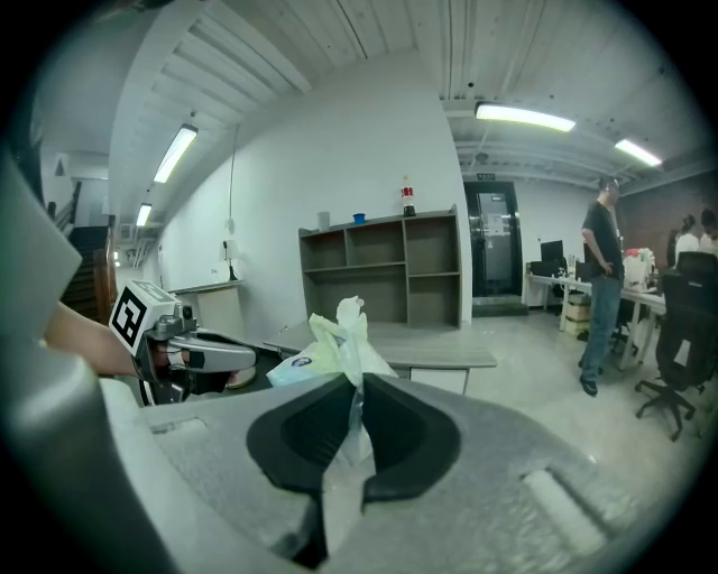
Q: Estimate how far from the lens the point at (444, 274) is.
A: 0.75 meters
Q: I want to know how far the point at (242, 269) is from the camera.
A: 1.41 meters
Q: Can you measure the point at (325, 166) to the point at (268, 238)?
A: 0.70 meters
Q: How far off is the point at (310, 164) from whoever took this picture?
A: 1.03 meters
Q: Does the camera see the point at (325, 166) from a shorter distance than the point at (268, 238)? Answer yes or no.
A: yes
